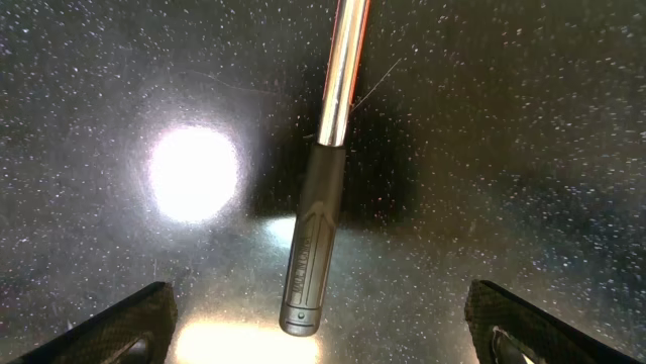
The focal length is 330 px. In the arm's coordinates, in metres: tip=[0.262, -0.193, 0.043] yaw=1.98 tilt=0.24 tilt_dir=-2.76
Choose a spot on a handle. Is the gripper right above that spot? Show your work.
Handle: pixel (309, 263)
Where the gripper would land: (322, 250)
Offset right in the image ≈ -0.006 m
Offset up in the image ≈ -0.005 m
Image right, in the arm's axes = (cos(yaw), sin(yaw)) = (cos(1.98), sin(1.98)) = (-0.398, 0.917)
Image up, in the arm's axes = (-sin(yaw), cos(yaw)) = (-0.917, -0.398)
Move = offset right · image right + offset up · image up = -0.006 · (-0.398, 0.917) + (-0.005) · (-0.917, -0.398) = (0.007, -0.004) m
Goal = tip + move = (0.262, -0.193) + (0.007, -0.004) = (0.269, -0.197) m
Length of the move = √(0.007² + (-0.004)²) = 0.008 m
Lined up (within 0.02 m)? 0.008 < 0.02, so yes
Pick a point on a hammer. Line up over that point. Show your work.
Hammer: pixel (323, 172)
Where the gripper would land: (322, 250)
Offset right in the image ≈ 0.000 m
Offset up in the image ≈ 0.030 m
Image right, in the arm's axes = (cos(yaw), sin(yaw)) = (cos(1.98), sin(1.98)) = (-0.398, 0.917)
Image up, in the arm's axes = (-sin(yaw), cos(yaw)) = (-0.917, -0.398)
Move = offset right · image right + offset up · image up = 0.000 · (-0.398, 0.917) + 0.030 · (-0.917, -0.398) = (-0.028, -0.012) m
Goal = tip + move = (0.262, -0.193) + (-0.028, -0.012) = (0.234, -0.205) m
Length of the move = √((-0.028)² + (-0.012)²) = 0.030 m
Lined up before the move (within 0.02 m)? 0.030 ≥ 0.02, so no
